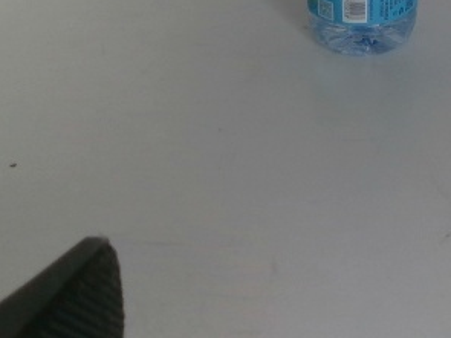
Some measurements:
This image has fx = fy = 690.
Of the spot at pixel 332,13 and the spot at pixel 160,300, the spot at pixel 160,300 is lower.
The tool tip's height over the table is 12.7 centimetres.
